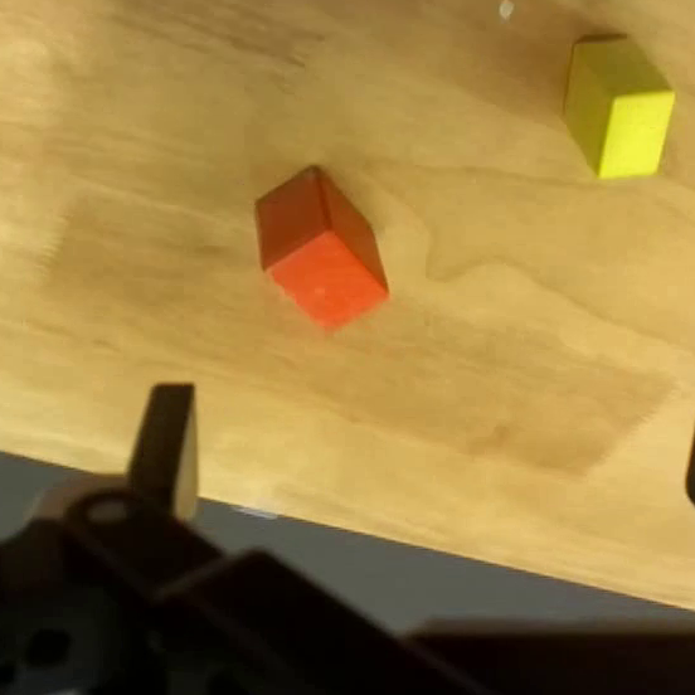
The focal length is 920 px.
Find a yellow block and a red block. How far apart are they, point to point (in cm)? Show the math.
Yellow block: at (618, 108), depth: about 26.6 cm
Red block: at (322, 256), depth: about 29.1 cm
Difference in the image plane: about 9.3 cm
Depth difference = 29.1 - 26.6 = 2.5 cm
Distance = sqrt(difference in the image plane^2 + depth difference^2) = sqrt(9.3^2 + 2.5^2) = 9.6 cm
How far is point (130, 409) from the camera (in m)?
0.386
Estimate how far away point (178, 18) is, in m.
0.274
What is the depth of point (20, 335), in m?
0.353
